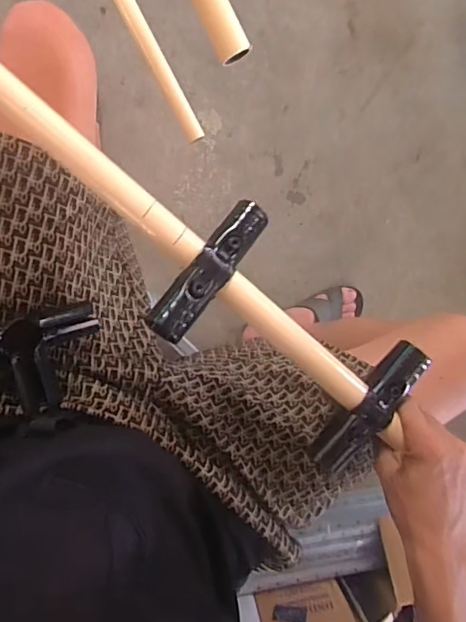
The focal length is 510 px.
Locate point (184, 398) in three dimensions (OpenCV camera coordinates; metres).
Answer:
(-0.048, 0.087, 0.508)

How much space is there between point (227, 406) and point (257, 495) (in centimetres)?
9.2

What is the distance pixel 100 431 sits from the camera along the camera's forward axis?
431 millimetres

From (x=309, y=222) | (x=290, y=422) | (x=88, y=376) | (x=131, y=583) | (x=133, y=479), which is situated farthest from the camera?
(x=309, y=222)

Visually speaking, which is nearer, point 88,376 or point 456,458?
point 456,458

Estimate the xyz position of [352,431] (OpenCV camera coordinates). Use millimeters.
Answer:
(100, 101, 436)

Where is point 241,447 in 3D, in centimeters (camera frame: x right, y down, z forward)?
(0.8, 13.9, 52.7)

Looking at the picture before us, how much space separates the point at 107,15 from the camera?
0.889 metres

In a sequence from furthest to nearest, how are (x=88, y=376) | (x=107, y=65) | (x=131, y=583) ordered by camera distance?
(x=107, y=65) > (x=88, y=376) > (x=131, y=583)

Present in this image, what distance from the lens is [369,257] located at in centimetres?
103.5

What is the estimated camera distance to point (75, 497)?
31.3 cm

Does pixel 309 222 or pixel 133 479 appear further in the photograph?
pixel 309 222

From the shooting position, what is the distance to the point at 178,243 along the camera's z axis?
39.1 centimetres

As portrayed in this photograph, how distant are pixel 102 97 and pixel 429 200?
0.667m

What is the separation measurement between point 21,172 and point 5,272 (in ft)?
0.291

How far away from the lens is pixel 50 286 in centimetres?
46.5

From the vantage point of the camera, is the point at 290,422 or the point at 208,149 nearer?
the point at 290,422

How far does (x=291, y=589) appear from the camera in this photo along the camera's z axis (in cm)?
91.3

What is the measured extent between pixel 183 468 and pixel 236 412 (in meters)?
0.087

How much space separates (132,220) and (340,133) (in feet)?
2.355

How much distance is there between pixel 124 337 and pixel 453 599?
369 millimetres

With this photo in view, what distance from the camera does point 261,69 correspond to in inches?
38.87

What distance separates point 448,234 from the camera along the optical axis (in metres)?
1.051
